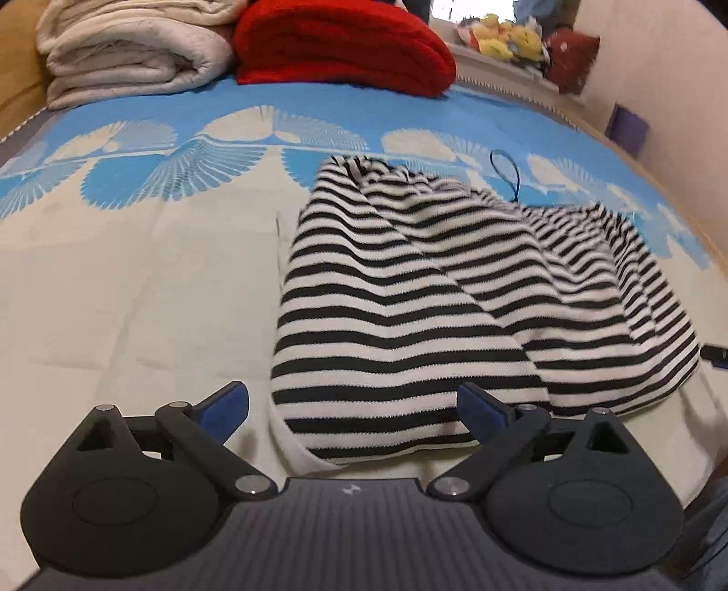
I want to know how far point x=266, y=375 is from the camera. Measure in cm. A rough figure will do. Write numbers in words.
Twenty-one centimetres
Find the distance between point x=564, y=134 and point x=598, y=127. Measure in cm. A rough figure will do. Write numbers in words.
Sixty-two centimetres
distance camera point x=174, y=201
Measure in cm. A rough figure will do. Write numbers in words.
Thirty-two centimetres
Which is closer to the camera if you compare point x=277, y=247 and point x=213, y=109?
Point x=277, y=247
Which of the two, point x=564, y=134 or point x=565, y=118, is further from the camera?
Point x=565, y=118
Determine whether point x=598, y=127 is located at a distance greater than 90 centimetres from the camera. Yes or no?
Yes
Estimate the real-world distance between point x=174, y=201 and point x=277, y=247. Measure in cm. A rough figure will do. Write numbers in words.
Fifteen centimetres
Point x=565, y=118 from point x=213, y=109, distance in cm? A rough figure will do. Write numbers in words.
One hundred fifty centimetres
